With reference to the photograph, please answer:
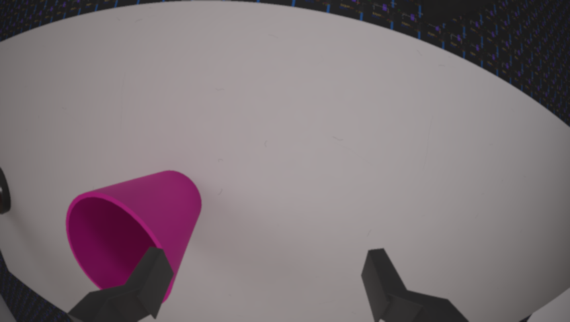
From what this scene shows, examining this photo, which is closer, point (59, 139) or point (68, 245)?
point (59, 139)

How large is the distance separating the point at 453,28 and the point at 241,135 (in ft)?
4.87

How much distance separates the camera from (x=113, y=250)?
146 mm

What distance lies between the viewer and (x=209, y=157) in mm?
205

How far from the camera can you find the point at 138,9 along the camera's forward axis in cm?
17.3

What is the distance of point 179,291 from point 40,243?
27.2cm

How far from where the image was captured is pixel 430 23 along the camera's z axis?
97.5 cm

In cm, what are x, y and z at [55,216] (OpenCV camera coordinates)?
(-31.6, 7.6, 21.5)

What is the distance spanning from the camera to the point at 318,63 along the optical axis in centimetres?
19.2

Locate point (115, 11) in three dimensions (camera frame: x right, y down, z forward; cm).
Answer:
(-17.7, -15.7, 17.1)

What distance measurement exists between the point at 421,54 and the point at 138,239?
0.31 meters

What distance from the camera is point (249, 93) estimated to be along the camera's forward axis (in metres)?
0.20

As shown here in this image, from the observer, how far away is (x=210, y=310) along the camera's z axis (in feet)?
0.80

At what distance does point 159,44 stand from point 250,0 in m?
1.02

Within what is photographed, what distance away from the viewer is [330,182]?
0.699 feet

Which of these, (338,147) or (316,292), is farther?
(316,292)

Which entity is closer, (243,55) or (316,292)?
(243,55)

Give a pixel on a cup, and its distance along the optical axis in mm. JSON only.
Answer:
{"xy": [121, 236], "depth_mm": 160}
